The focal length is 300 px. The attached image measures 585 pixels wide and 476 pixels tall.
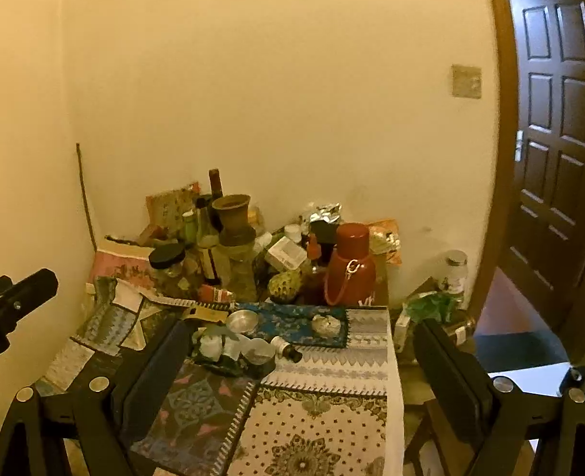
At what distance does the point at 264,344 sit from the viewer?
0.500m

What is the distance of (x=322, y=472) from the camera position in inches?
12.09

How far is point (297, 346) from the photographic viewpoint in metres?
0.519

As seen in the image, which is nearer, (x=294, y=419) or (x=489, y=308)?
(x=294, y=419)

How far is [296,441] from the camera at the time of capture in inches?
14.14

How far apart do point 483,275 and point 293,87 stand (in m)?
0.817

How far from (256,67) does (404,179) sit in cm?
50.3

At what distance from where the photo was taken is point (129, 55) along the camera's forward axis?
71.8cm

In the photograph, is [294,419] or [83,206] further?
[83,206]

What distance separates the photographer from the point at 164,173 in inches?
35.36

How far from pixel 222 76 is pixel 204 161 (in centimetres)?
26.5

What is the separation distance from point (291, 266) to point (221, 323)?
22.0 cm

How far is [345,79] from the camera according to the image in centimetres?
67.0

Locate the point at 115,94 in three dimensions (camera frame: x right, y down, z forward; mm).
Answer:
(-607, -490, 792)

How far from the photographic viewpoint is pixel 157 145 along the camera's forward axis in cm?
85.6

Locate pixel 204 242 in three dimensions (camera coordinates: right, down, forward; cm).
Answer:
(-22.1, 1.0, 72.0)

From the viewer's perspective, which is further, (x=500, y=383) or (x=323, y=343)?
(x=323, y=343)

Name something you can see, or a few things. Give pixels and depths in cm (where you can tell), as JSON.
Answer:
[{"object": "patterned cloth", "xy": [307, 444], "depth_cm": 35.1}, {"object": "dark door", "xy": [562, 117]}, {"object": "dark bag", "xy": [233, 350], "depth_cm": 49.2}, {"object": "small dark bottle", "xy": [286, 349], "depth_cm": 50.1}, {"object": "foil dish", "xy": [242, 322], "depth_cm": 58.5}, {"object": "crumpled paper ball", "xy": [326, 325], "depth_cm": 53.1}]
